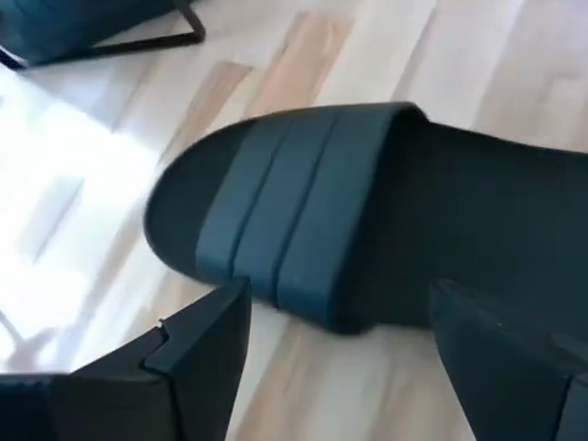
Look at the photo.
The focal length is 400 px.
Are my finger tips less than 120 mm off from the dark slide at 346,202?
Yes
